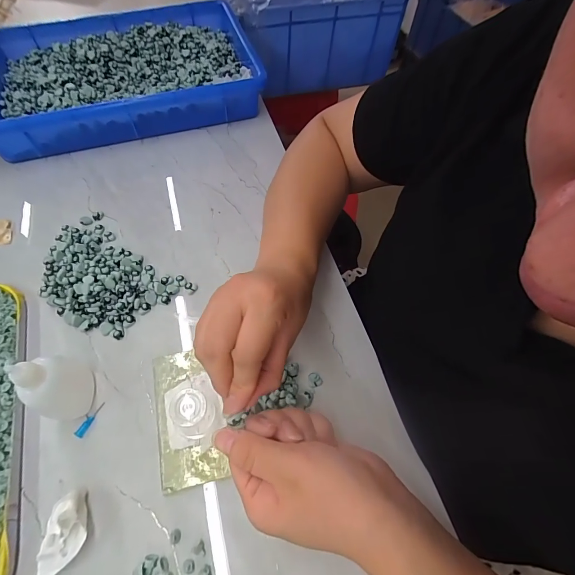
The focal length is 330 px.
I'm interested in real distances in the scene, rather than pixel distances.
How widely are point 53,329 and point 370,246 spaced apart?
70.4 centimetres

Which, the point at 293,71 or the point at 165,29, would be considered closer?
the point at 165,29

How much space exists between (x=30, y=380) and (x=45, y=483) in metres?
0.096

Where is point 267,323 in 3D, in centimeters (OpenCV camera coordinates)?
(-1.3, 2.2, 21.0)

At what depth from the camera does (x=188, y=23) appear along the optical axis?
512mm

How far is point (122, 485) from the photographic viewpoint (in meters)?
0.264

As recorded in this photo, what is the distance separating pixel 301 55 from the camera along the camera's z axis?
0.894 metres

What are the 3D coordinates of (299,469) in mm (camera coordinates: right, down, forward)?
(6, 102, 198)

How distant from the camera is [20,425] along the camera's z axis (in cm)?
26.9

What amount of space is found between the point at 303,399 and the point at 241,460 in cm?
9.9

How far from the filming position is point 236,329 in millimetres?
209

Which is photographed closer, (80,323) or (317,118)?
(80,323)

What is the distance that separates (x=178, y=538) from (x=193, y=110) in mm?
458

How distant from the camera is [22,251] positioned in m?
0.350

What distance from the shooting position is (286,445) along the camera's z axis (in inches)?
8.22

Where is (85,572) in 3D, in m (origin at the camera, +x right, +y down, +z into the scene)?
(-0.142, 0.198, 0.240)

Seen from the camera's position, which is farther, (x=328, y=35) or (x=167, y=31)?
(x=328, y=35)

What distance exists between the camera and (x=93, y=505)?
0.838 feet

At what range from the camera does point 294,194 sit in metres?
0.329

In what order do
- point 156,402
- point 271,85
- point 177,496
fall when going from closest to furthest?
point 177,496 → point 156,402 → point 271,85

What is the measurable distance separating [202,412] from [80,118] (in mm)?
381

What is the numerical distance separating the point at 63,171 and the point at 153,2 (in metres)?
0.827

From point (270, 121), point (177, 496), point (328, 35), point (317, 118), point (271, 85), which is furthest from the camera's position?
point (271, 85)
